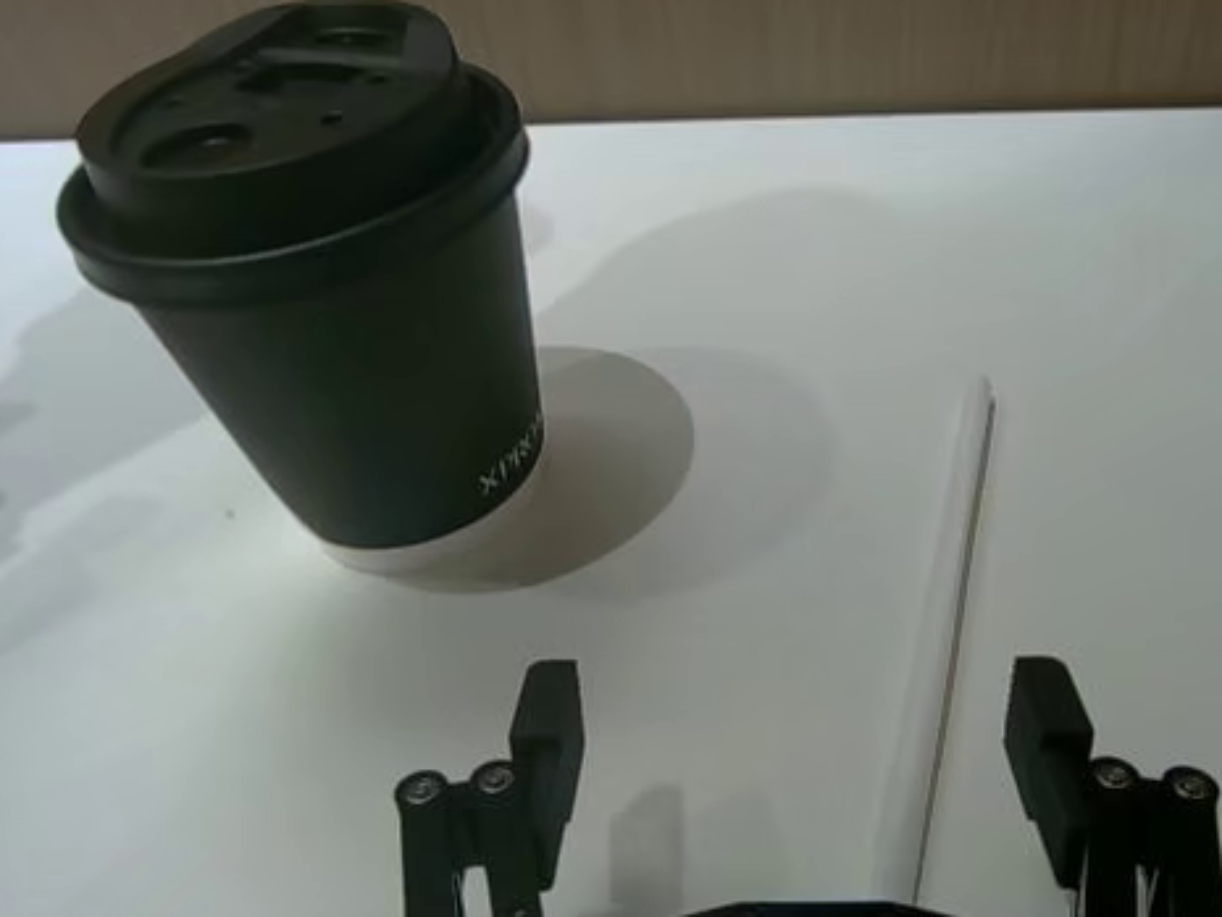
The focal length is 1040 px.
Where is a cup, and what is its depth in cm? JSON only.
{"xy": [290, 187], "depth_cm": 17.8}
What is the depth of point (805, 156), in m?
0.398
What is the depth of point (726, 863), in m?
0.198
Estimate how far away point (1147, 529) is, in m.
0.254
